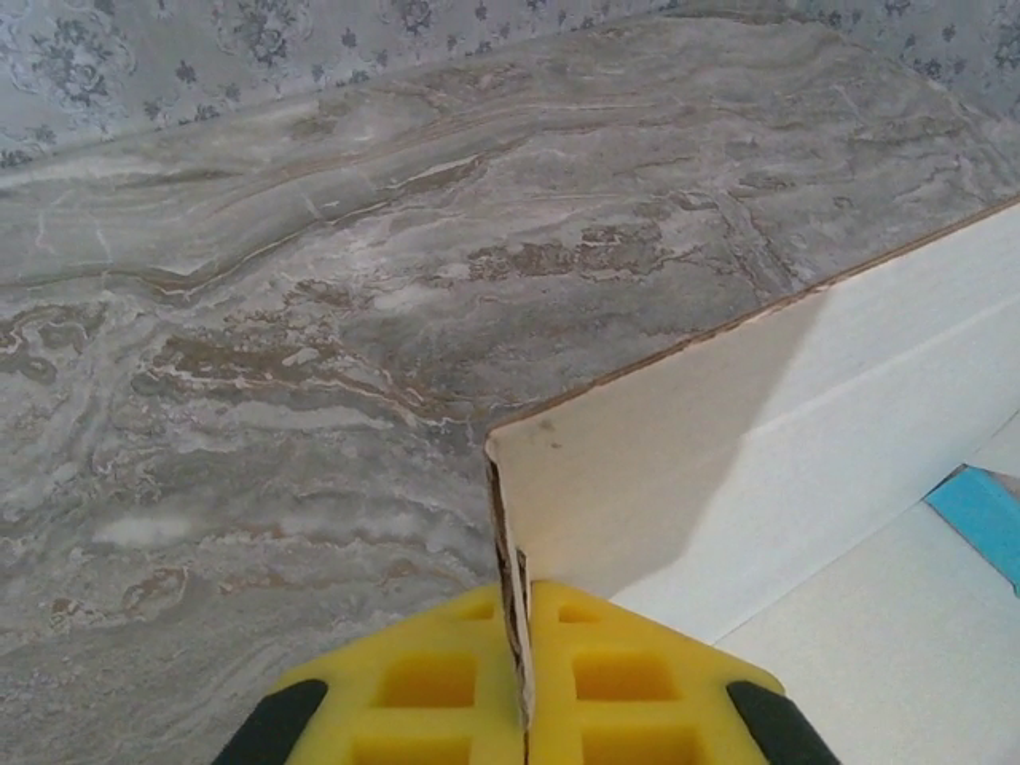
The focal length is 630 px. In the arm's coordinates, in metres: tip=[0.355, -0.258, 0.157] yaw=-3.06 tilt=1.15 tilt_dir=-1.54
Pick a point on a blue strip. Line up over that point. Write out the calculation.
Blue strip: pixel (972, 501)
Where the gripper would land: (526, 618)
Offset right in the image: about 0.182 m
Offset up in the image: about 0.085 m
Image right, in the arm's axes = (cos(yaw), sin(yaw)) = (cos(-3.06), sin(-3.06)) = (-0.997, -0.082)
Image up, in the arm's axes = (-sin(yaw), cos(yaw)) = (0.082, -0.997)
Move = offset right * image right + offset up * image up = 0.182 * (-0.997, -0.082) + 0.085 * (0.082, -0.997) = (-0.174, -0.100) m
Goal = tip + move = (0.355, -0.258) + (-0.174, -0.100) = (0.181, -0.358) m
Length of the move = sqrt((-0.174)^2 + (-0.100)^2) = 0.201 m
Lined up before moving (within 0.02 m)? 0.201 >= 0.02, so no
